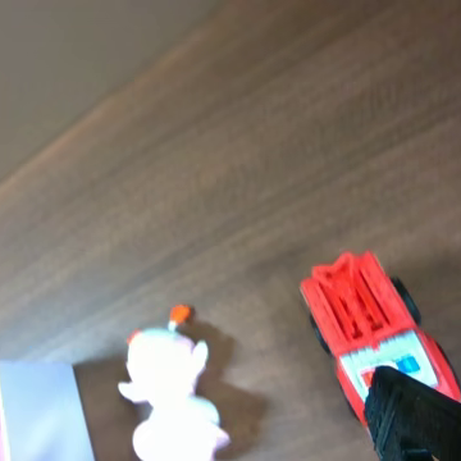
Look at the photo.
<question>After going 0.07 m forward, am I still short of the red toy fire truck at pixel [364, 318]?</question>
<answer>yep</answer>
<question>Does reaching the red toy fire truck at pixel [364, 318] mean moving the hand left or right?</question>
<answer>right</answer>
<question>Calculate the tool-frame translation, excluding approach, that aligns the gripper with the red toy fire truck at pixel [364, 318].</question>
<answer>0.104 m right; 0.066 m down</answer>
